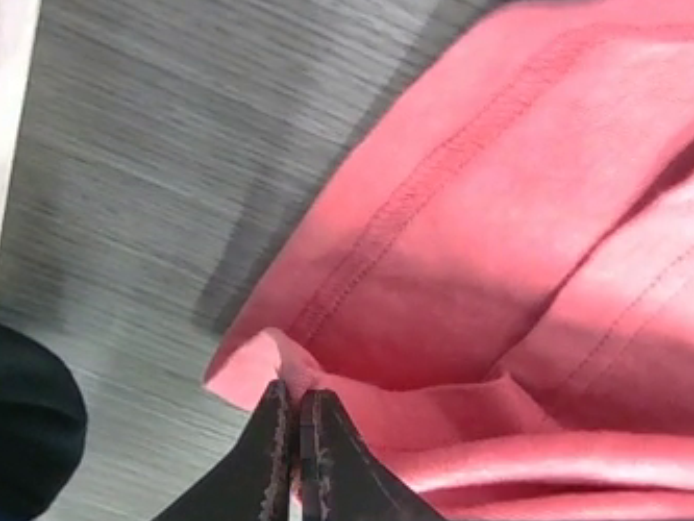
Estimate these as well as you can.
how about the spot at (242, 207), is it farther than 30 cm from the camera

no

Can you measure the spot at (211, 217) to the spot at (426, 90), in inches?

about 2.4 in

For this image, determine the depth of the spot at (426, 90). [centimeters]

about 14.5 cm

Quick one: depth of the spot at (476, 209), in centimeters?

about 16.5 cm

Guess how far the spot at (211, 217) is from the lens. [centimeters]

about 18.1 cm

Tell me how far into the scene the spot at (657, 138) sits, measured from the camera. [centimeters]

about 14.6 cm

